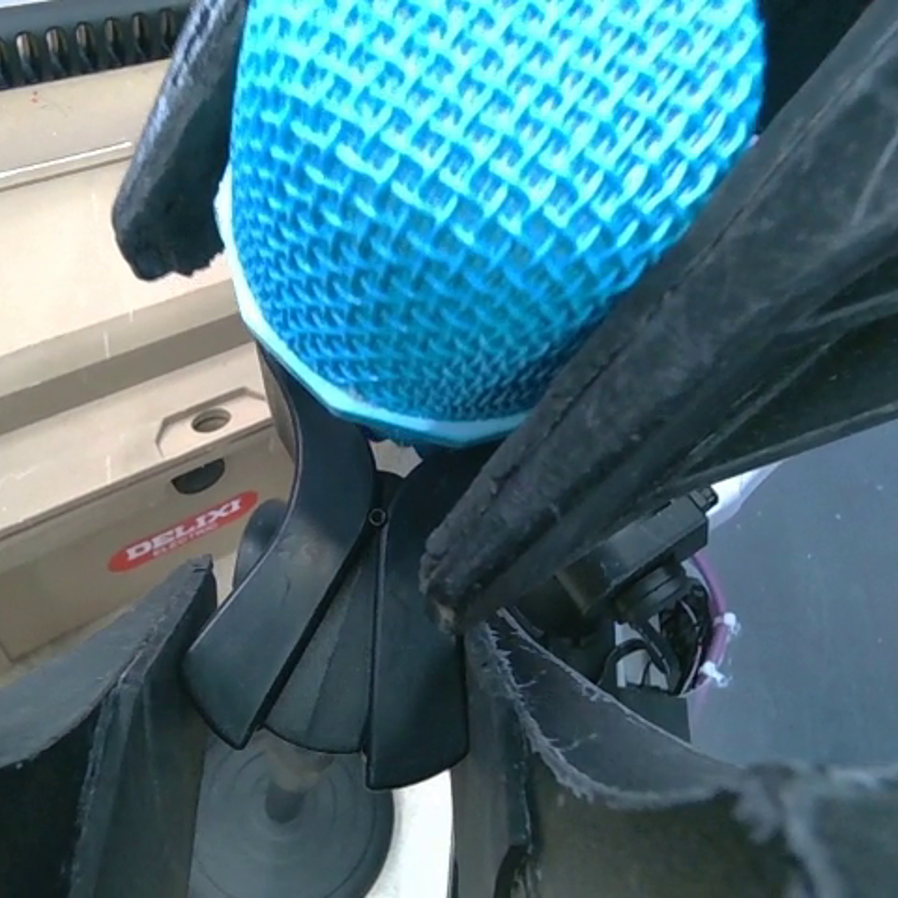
Would a move to the left bring the gripper in line with the blue microphone seen at (x=485, y=148)? Answer yes or no. no
